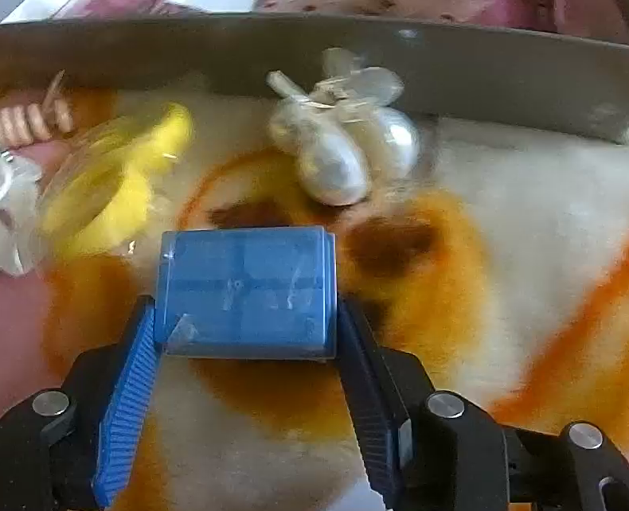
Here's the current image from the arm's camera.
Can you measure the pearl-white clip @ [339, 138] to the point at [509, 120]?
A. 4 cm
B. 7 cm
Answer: B
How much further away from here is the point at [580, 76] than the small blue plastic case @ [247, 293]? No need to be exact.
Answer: 2 cm
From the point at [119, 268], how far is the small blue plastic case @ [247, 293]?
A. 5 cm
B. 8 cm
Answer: A
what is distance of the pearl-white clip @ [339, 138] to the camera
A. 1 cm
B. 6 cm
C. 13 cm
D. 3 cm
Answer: C
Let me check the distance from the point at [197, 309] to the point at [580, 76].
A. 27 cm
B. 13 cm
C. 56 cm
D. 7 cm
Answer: B
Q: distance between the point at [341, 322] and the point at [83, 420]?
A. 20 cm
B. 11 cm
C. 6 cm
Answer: C
